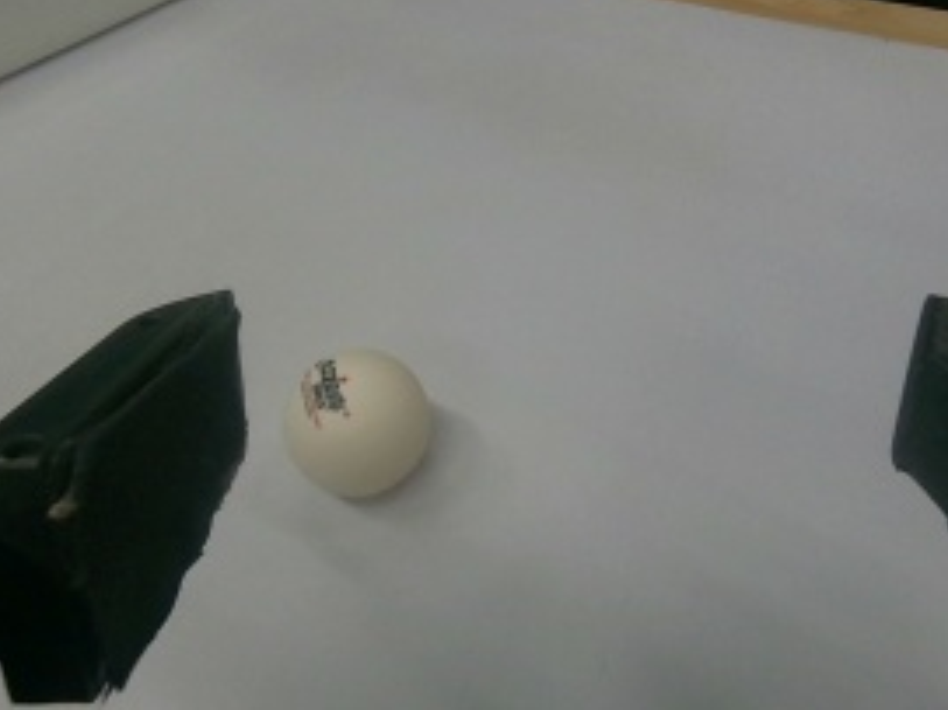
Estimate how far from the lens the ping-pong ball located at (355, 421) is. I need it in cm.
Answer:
Maybe 19.2cm.
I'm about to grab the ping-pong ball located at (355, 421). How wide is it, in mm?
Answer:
About 38mm across.
